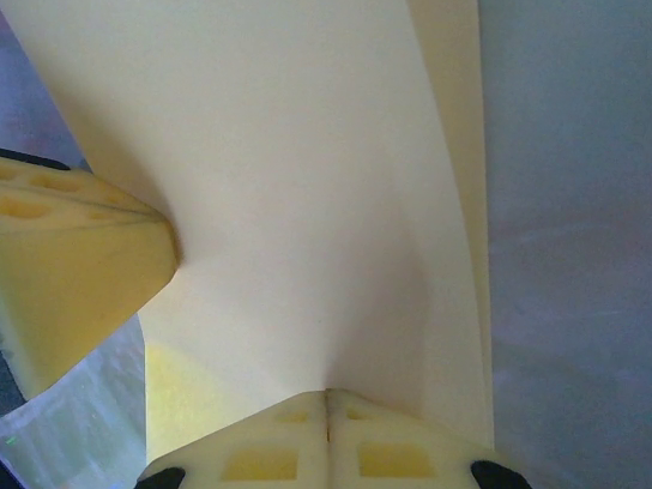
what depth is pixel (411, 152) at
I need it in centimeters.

6.7

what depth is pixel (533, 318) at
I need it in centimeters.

6.4

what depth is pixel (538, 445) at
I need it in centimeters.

7.1

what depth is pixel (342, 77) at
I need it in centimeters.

6.9

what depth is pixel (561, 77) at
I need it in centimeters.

5.2

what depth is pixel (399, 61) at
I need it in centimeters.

6.3

